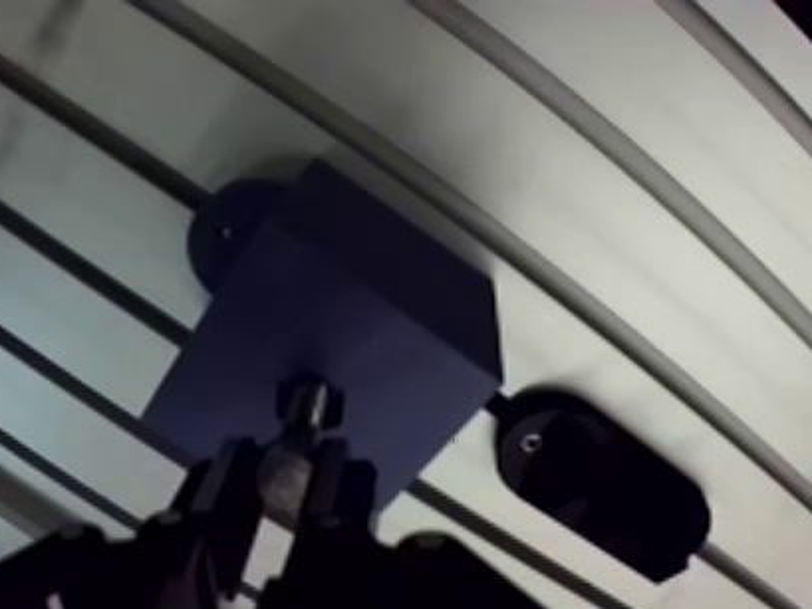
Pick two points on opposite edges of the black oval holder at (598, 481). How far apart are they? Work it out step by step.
Real size ≈ 4.6 cm
Edge pixels: (563, 525), (627, 429)
Size in the image = sqrt((627 - 563)^2 + (525 - 429)^2) = 115 px
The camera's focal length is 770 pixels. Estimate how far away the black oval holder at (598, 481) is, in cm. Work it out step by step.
Distance from the camera = focal length * real size / size in the image = 770 * 4.6 / 115 = 30.8 cm
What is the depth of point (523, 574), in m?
0.328
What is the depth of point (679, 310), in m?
0.261
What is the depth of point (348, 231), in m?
0.207
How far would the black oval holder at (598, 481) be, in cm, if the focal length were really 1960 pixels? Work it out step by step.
Distance from the camera = focal length * real size / size in the image = 1960 * 4.6 / 115 = 78.4 cm
